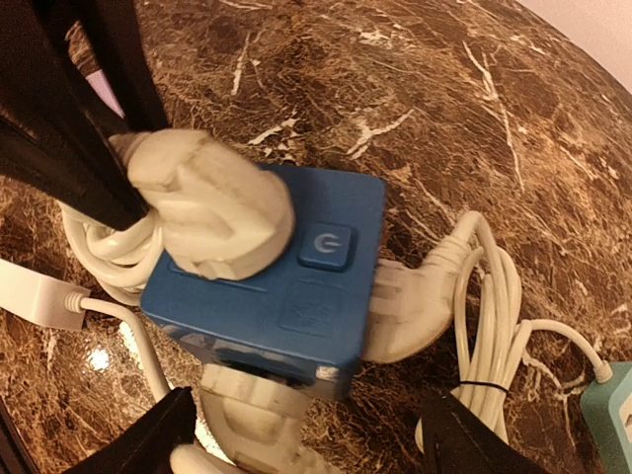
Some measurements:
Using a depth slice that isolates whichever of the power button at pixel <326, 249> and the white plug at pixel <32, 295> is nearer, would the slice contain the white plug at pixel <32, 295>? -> No.
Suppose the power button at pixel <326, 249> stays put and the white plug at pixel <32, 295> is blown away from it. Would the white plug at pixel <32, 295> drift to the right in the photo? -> No.
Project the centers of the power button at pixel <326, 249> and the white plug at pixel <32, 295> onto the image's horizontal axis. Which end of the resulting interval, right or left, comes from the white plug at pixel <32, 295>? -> Left.
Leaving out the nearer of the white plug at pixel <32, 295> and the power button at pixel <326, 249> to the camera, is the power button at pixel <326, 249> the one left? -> No.
